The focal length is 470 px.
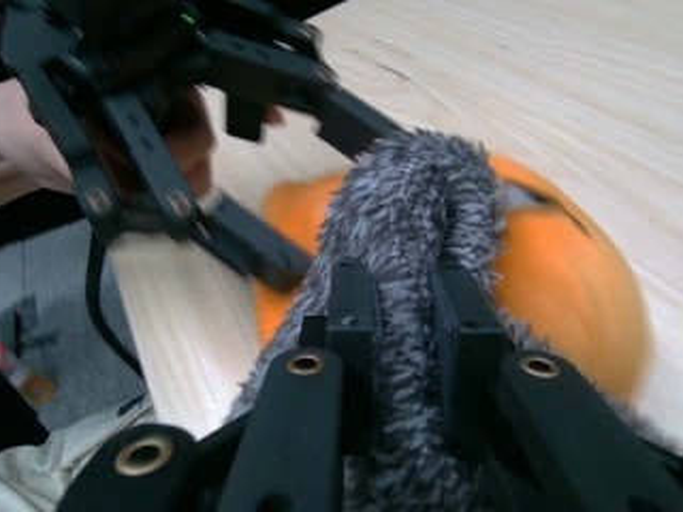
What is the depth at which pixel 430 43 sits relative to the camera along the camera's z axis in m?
0.405

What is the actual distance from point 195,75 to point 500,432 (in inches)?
6.31

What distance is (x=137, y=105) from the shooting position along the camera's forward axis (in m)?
0.150

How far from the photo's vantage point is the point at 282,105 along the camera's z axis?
18.1cm

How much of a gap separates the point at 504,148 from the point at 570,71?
0.097 meters

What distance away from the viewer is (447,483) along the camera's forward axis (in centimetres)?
7.6

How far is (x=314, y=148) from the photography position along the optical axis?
1.117 ft

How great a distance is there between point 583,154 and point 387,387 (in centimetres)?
24.6

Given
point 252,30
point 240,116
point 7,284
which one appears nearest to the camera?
point 252,30

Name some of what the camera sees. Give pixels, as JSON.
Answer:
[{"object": "orange plush toy", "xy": [560, 278]}]

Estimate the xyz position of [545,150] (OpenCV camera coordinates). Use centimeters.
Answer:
(12.5, -6.5, 28.1)

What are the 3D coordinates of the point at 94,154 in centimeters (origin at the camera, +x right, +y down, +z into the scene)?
(-7.4, -3.1, 14.0)

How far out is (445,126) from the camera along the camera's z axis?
0.320 meters

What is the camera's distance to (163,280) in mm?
284

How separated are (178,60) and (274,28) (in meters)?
0.038

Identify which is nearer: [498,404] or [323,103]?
[498,404]

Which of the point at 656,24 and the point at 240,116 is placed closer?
the point at 240,116

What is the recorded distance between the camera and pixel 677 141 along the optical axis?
0.259 m
